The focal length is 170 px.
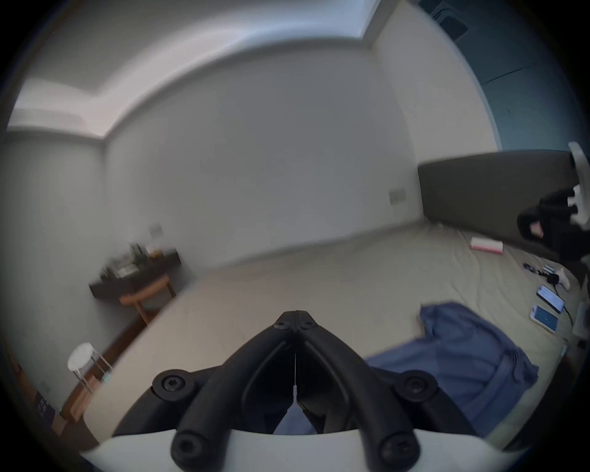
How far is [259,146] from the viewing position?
1.21m

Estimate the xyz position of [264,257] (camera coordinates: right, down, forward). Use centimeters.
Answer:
(-24.5, 16.7, 137.0)

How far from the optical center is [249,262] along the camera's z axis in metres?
1.34

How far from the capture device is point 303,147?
3.996 ft

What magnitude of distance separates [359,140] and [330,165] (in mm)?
337

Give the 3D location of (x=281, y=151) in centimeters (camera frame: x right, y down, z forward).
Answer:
(-10.5, -64.8, 122.2)

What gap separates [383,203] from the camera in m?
1.31

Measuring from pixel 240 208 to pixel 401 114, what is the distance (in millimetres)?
1664

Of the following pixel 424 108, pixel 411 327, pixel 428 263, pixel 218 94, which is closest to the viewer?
pixel 411 327

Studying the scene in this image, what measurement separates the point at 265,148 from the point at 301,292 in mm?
1064

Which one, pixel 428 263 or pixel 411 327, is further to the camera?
pixel 428 263

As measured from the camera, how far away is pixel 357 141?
1.21 metres

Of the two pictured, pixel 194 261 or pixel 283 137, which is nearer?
pixel 283 137

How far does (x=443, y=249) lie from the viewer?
0.73 m

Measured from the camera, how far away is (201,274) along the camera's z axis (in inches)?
56.53

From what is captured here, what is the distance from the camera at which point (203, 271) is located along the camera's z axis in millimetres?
1431

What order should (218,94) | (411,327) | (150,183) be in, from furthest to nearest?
(150,183), (218,94), (411,327)

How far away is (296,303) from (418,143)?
156.9cm

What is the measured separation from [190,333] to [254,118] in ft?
4.84

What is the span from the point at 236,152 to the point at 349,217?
1031 millimetres

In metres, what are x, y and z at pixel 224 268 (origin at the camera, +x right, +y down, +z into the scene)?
(-0.571, 0.258, 1.328)

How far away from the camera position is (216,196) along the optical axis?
50.63 inches
